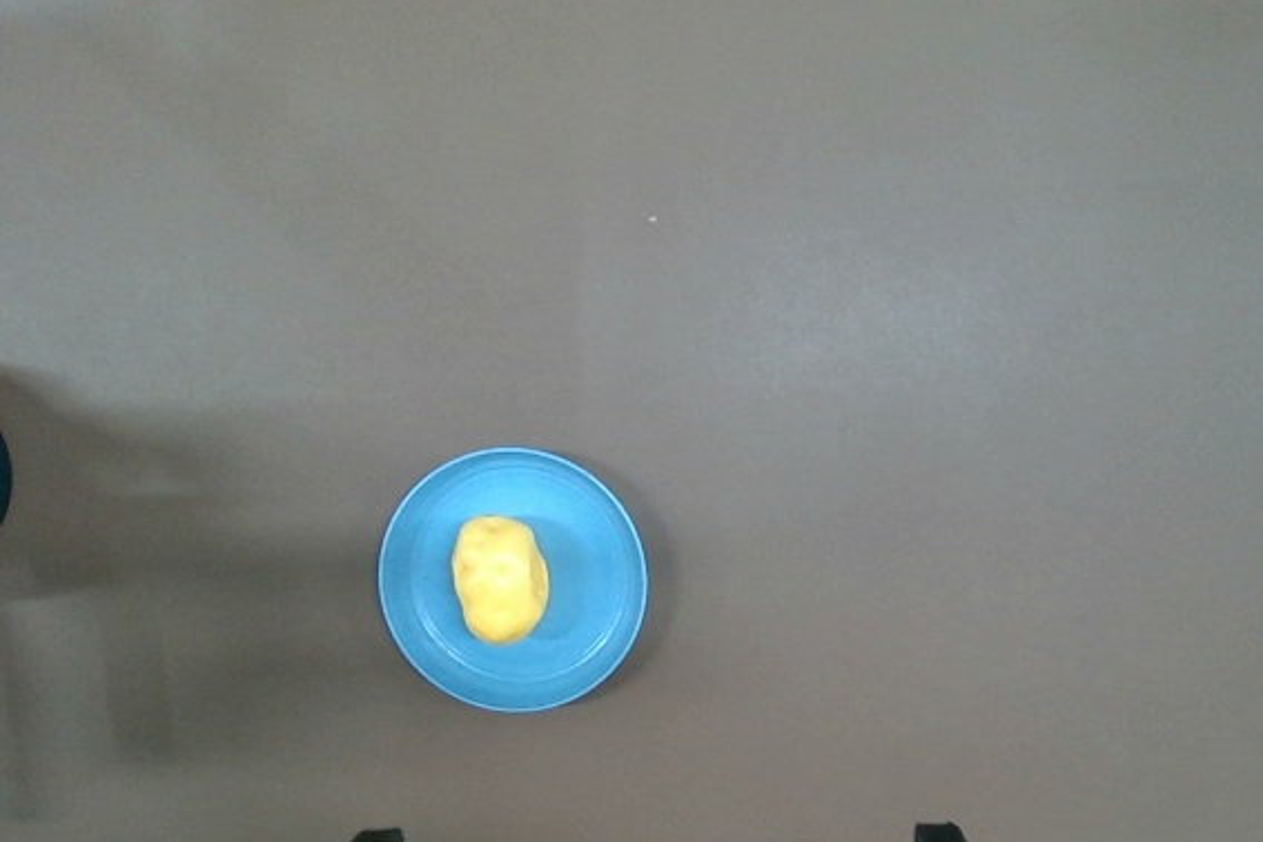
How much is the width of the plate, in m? 0.199
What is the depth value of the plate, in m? 0.654
